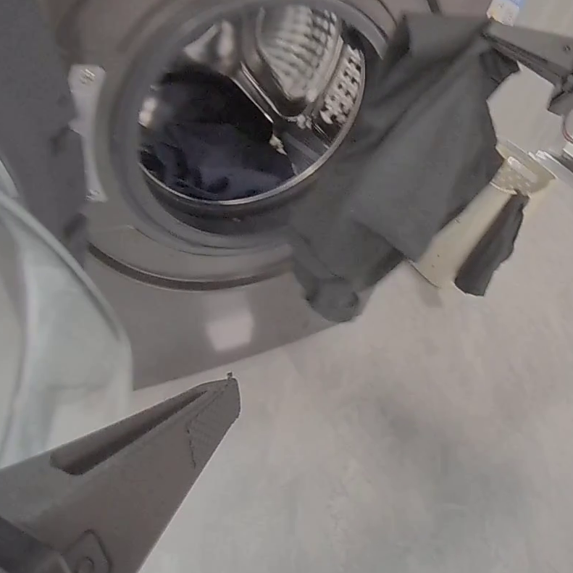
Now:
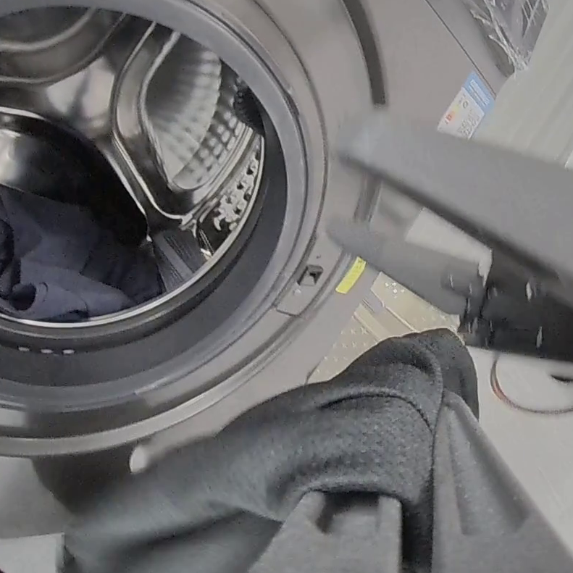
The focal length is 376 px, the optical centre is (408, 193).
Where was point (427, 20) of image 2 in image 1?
out of view
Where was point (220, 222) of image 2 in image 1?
[329, 116]
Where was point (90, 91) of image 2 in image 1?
[220, 41]
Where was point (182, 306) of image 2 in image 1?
[316, 176]
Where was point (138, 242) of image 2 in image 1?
[268, 140]
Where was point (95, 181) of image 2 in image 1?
[231, 103]
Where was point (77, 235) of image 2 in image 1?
[232, 144]
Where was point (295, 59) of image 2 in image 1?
[379, 5]
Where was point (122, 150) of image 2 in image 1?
[248, 76]
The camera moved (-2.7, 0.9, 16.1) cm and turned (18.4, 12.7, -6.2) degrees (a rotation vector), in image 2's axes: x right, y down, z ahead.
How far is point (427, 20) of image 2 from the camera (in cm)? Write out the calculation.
Match in image 1: out of view, so can't triangulate
Depth ≈ 27.4 cm
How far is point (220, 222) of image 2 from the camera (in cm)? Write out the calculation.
Match in image 1: (329, 116)
Lens distortion: too large to triangulate
Depth ≈ 55.1 cm
